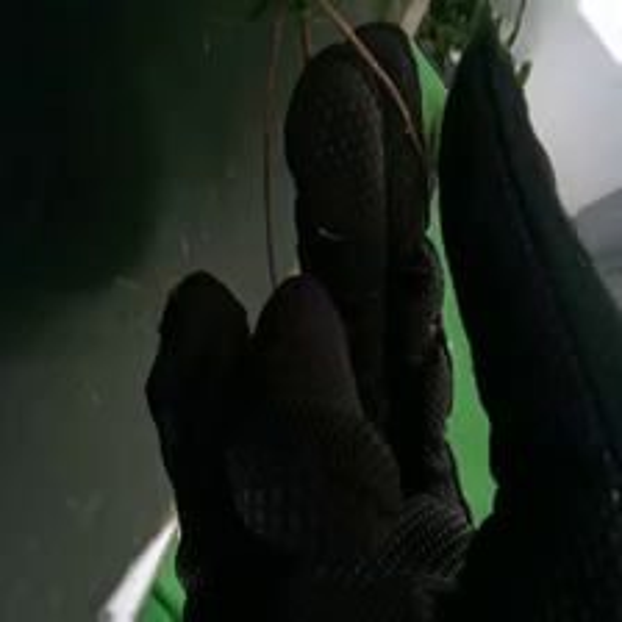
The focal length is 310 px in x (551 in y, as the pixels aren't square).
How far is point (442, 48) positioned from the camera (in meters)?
2.570

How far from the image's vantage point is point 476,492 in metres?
1.340

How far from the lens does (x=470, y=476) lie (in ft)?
4.405

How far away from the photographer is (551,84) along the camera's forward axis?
2.473 meters

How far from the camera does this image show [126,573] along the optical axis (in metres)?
0.270

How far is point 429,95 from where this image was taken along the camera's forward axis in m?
1.256

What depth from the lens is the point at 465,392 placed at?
1.371 metres

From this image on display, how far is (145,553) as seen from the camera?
31.1cm
